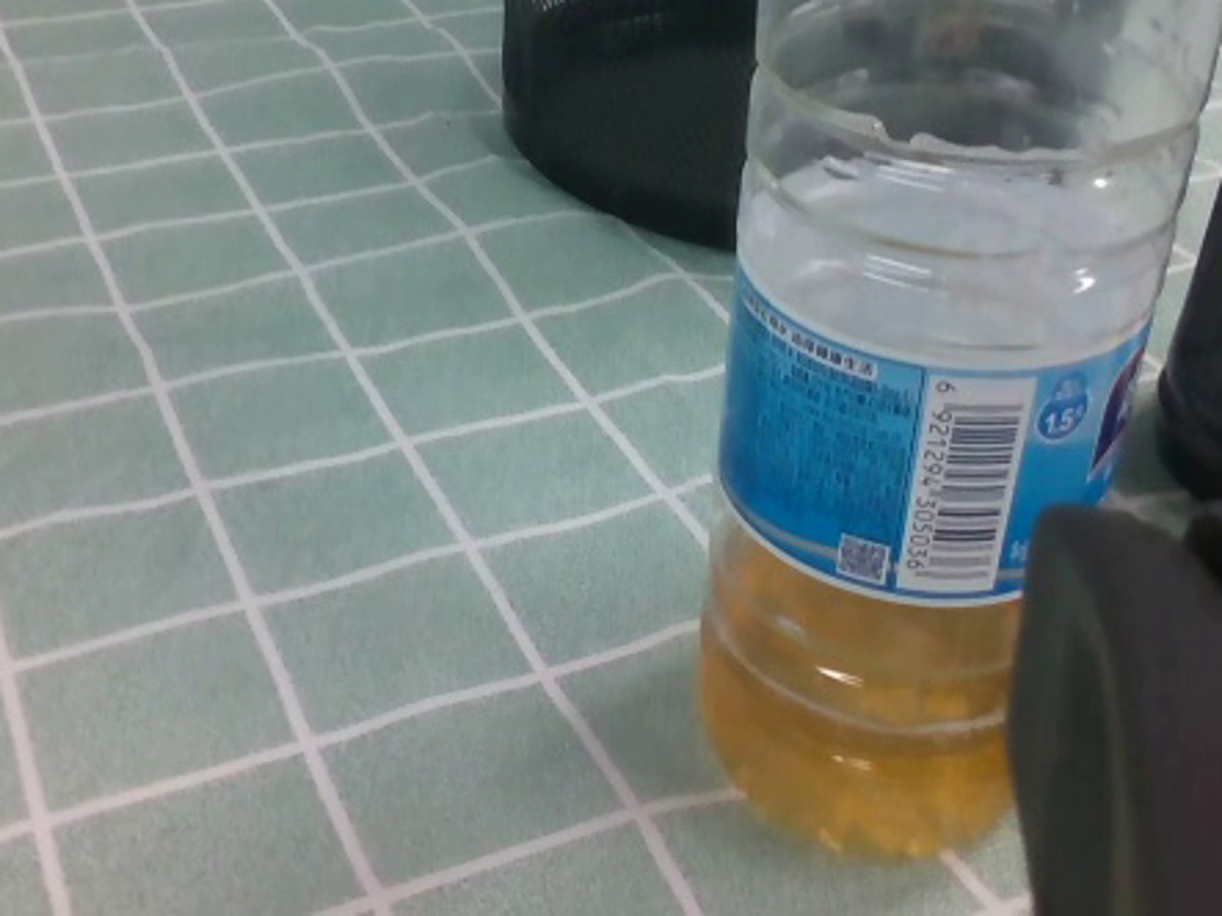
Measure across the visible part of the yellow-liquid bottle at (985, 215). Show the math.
Physical span ≈ 6.0 cm
Edges: (743, 175), (1170, 247)
Span in pixels = √((1170 - 743)² + (247 - 175)²) = 433 px
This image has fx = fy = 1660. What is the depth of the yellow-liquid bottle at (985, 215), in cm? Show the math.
Distance from the camera = focal length × physical span / span in pixels = 1660 × 6.0 / 433 = 23.0 cm
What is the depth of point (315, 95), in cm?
53.3
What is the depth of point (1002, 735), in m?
0.271
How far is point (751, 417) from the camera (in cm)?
25.5
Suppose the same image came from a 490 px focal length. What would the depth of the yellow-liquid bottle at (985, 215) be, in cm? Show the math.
Distance from the camera = focal length × physical span / span in pixels = 490 × 6.0 / 433 = 6.8 cm
